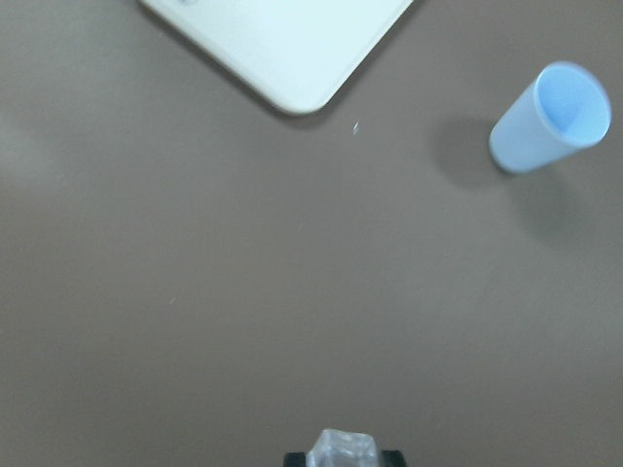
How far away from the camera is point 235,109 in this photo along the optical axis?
1.336ft

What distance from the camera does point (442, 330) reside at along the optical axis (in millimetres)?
411

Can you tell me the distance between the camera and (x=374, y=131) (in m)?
0.449

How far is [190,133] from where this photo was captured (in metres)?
0.388

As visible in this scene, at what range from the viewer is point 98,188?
35.2 cm

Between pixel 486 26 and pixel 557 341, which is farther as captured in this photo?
pixel 486 26

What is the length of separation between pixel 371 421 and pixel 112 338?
213mm

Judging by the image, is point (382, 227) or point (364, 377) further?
point (382, 227)

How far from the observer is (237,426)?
339 mm

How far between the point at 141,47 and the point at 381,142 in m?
0.235

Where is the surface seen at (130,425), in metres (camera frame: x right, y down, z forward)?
(-0.127, 0.133, 0.317)

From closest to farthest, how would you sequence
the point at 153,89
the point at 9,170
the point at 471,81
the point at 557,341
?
1. the point at 9,170
2. the point at 153,89
3. the point at 557,341
4. the point at 471,81

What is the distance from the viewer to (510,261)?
1.493 ft

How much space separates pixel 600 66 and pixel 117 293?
617 mm

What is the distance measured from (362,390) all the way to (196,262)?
173 mm

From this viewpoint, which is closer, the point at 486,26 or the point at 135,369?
the point at 135,369

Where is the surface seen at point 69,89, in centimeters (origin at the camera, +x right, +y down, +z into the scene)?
(-19.6, -11.8, 36.5)

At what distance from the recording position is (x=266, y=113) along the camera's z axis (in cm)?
41.6

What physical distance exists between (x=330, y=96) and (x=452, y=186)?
0.151 metres

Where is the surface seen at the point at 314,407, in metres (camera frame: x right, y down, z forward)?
(0.002, 0.136, 0.360)

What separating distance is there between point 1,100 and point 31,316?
0.169 m

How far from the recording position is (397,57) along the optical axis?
0.481 meters

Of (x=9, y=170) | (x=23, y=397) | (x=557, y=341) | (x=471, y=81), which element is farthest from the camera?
(x=471, y=81)
